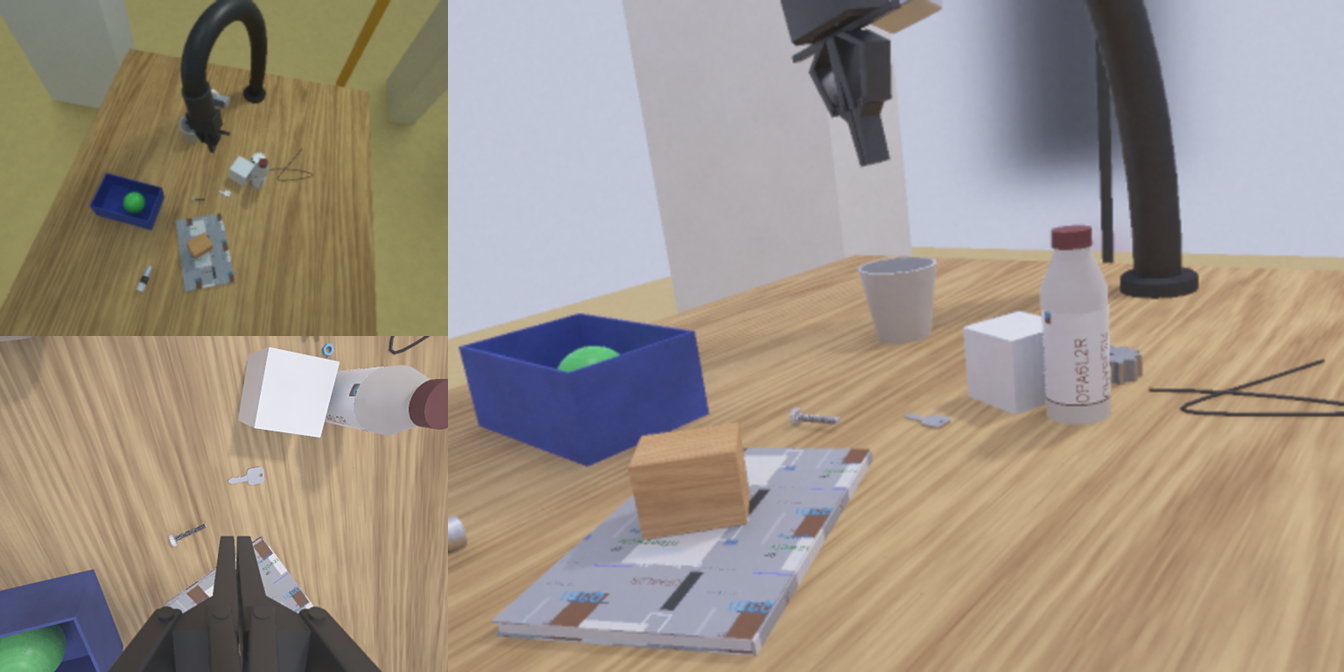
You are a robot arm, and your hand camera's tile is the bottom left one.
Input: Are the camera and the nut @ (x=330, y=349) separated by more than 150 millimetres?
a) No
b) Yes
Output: b
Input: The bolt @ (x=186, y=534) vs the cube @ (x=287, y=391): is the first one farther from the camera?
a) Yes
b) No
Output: a
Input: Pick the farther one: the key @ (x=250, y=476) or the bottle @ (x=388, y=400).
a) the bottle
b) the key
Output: b
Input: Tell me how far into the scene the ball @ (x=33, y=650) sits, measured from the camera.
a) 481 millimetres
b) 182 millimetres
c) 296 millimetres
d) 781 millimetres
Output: c
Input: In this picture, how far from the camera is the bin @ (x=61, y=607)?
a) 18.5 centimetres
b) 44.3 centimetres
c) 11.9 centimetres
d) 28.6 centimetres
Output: d
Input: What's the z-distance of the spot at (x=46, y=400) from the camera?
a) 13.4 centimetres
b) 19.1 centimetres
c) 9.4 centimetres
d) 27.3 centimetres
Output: d
